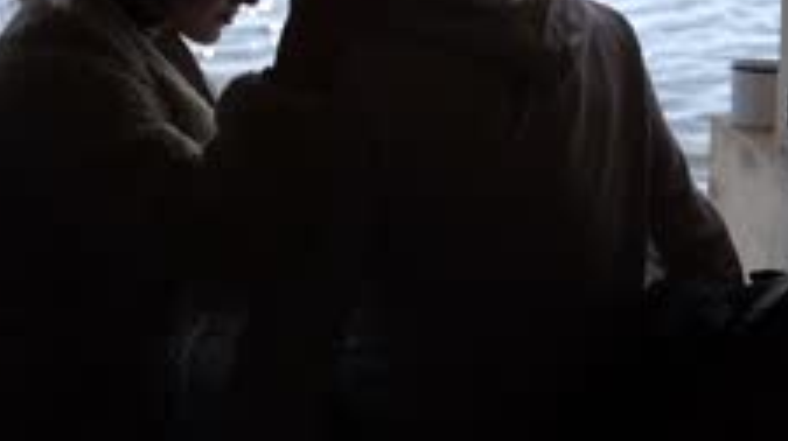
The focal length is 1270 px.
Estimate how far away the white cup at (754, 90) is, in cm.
277.7
